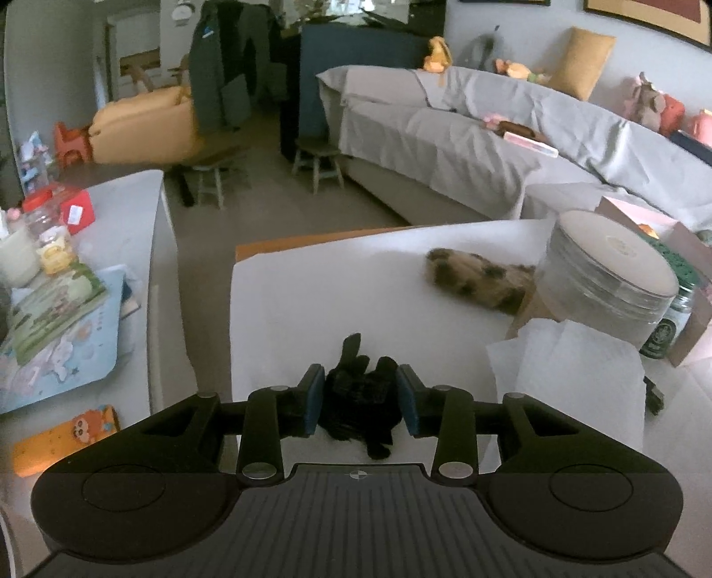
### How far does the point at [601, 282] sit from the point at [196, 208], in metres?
~1.67 meters

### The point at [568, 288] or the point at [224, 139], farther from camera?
the point at [224, 139]

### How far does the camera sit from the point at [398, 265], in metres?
~0.26 meters

